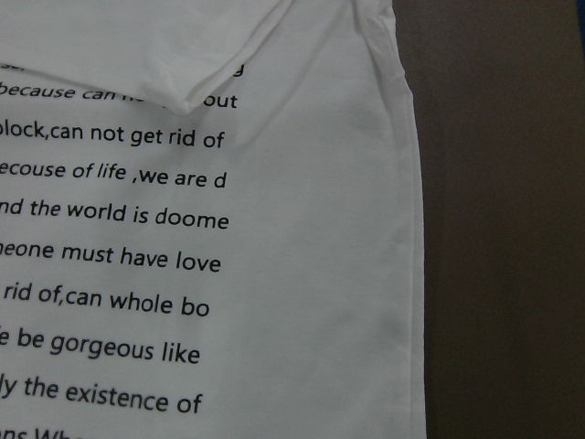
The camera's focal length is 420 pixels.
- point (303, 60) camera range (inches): 10
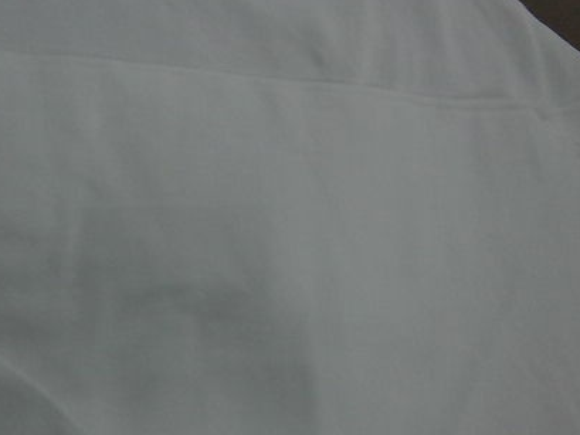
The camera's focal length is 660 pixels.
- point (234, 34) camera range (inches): 8
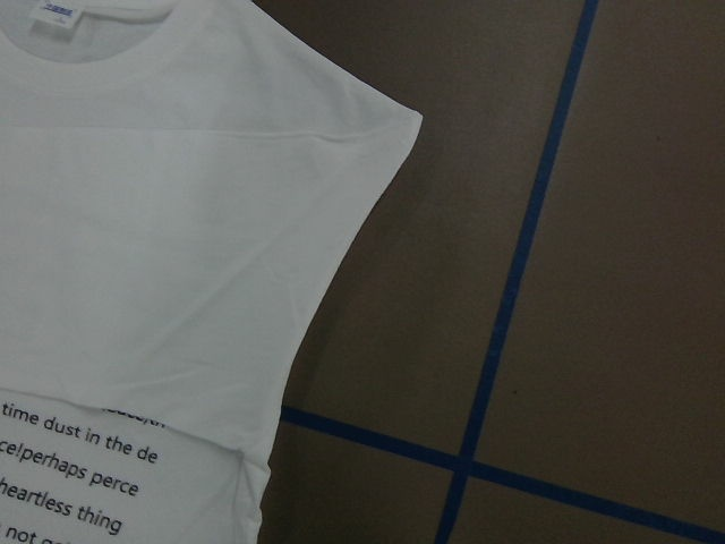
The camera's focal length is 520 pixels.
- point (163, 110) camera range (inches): 15
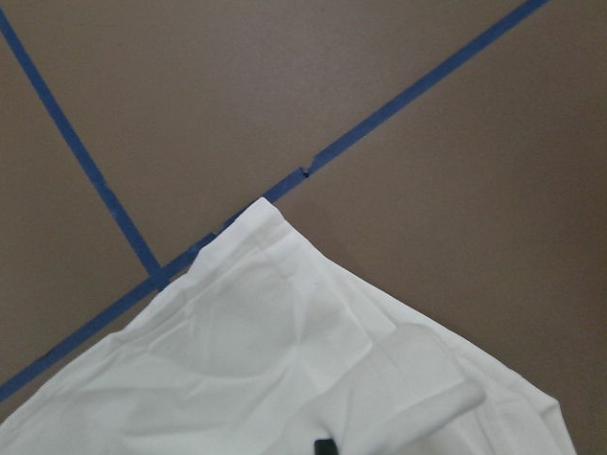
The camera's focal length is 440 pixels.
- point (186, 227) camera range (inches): 12
